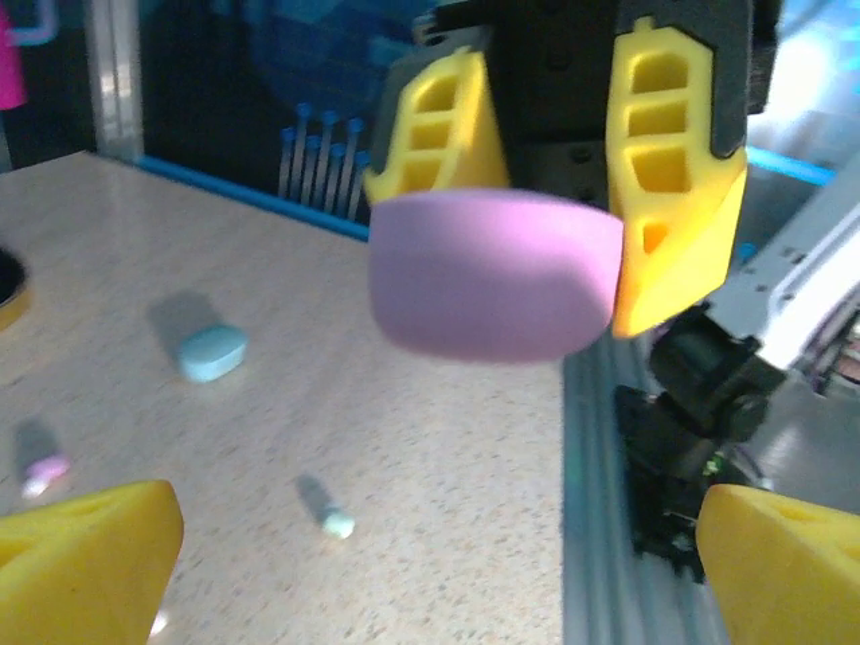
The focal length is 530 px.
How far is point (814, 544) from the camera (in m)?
0.071
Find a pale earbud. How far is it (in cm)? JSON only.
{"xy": [329, 516], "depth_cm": 34.0}
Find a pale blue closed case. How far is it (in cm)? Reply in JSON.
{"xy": [212, 352], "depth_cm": 42.2}
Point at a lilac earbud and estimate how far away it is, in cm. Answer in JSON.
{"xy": [47, 468], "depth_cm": 31.9}
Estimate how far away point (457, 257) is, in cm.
7.8
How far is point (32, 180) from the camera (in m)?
0.628
